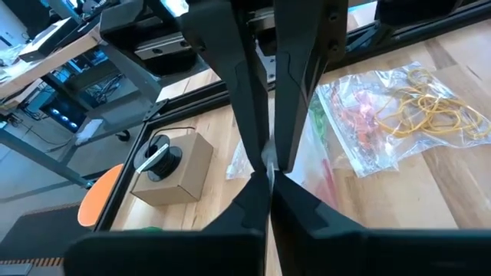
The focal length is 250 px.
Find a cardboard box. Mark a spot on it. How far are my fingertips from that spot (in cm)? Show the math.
Where the fingertips would meet: pixel (270, 183), depth ≈ 11.0 cm
Cardboard box: pixel (178, 190), depth ≈ 36.9 cm
Forward = object depth - fingertip depth = 36.9 - 11.0 = 25.9 cm
Right of the fingertips ≈ -11.2 cm
Down from the fingertips ≈ 5.6 cm
Straight-line distance = √(forward² + right² + down²) = √(25.9² + (-11.2)² + 5.6²) = 28.8 cm
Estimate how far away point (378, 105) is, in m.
0.336
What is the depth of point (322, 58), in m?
0.135
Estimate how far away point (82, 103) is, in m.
2.139
